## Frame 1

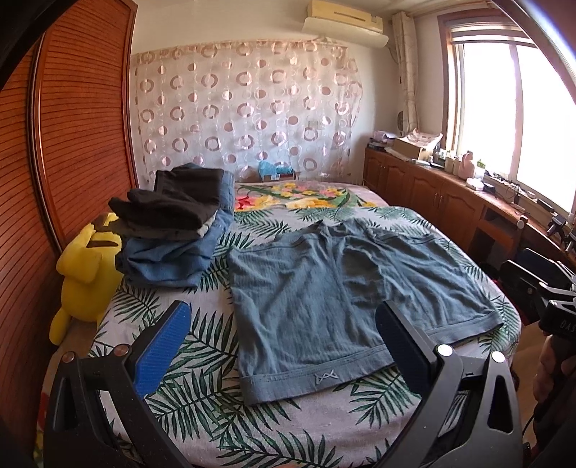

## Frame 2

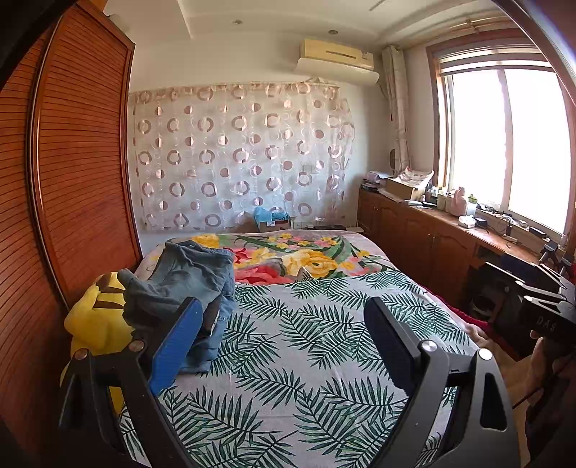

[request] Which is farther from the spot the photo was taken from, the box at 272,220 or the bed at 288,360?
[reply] the box
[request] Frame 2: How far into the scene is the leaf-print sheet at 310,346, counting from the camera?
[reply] approx. 0.387 m
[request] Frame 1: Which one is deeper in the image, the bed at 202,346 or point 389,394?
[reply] the bed at 202,346
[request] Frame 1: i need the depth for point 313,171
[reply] approx. 2.351 m
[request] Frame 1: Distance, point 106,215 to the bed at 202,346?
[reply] approx. 0.632 m
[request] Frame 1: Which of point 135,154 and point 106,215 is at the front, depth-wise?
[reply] point 106,215
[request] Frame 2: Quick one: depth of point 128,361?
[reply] approx. 0.061 m
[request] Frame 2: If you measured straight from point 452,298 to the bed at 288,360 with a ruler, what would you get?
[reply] approx. 1.578 m
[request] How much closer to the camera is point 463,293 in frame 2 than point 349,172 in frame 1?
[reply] 1.228 m
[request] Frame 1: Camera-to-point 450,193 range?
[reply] approx. 1.265 m
